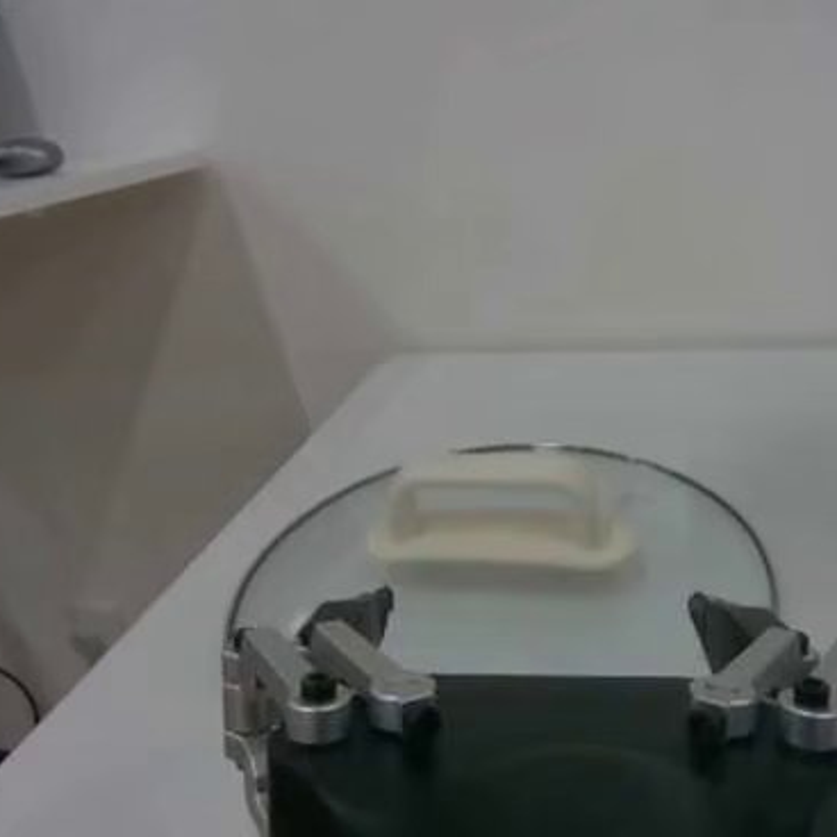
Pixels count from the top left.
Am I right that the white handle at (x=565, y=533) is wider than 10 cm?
No

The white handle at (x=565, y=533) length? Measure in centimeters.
11.1 cm

